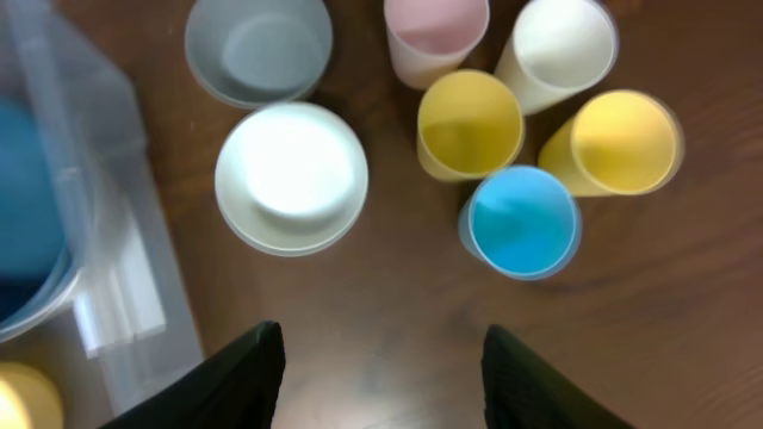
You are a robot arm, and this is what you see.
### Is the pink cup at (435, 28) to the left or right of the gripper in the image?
Right

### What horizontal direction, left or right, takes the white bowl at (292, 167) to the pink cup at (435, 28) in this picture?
Right

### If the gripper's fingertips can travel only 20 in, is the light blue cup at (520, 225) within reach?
Yes

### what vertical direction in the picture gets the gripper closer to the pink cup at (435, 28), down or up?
Up

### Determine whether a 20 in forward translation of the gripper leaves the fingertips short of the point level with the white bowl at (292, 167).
No

